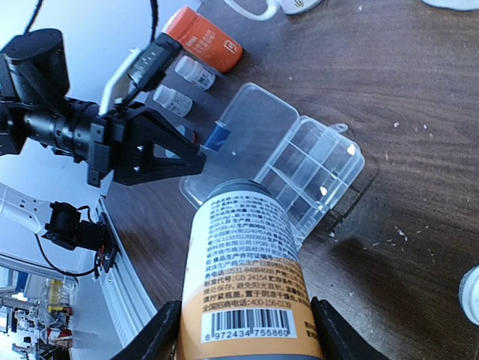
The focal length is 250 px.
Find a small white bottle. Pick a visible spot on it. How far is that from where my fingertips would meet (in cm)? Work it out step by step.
Where the fingertips would meet: pixel (247, 314), depth ~ 9.2 cm
Small white bottle: pixel (190, 69), depth ~ 34.6 cm
Ahead = object depth - fingertip depth = 34.6 - 9.2 = 25.4 cm
Right of the fingertips ~ -7.9 cm
Down from the fingertips ~ -21.5 cm
Total distance = sqrt(ahead**2 + right**2 + down**2) = sqrt(25.4**2 + (-7.9)**2 + (-21.5)**2) = 34.2 cm
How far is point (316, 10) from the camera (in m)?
0.256
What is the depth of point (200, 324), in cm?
6.8
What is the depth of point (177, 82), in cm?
50.1
